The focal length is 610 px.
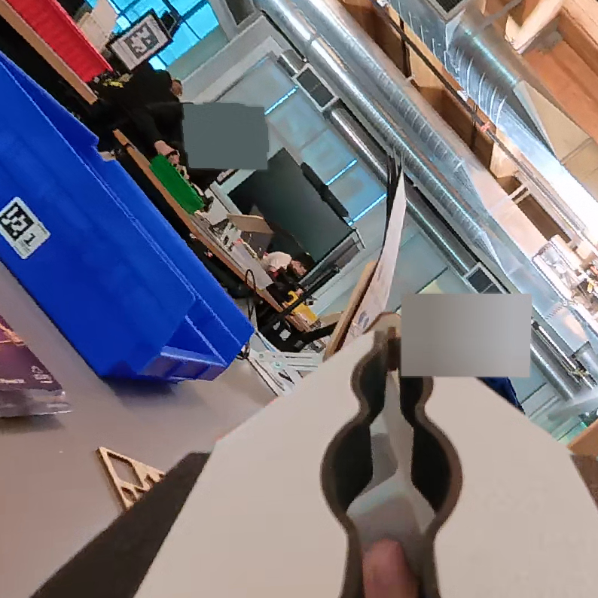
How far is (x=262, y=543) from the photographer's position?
0.078 meters

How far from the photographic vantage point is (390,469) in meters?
0.166

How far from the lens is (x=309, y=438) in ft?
0.321

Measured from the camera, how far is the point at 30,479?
32.6 centimetres

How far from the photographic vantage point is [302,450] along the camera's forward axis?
0.095m

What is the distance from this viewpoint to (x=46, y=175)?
1.762 feet

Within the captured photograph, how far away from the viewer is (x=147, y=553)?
3.09 inches
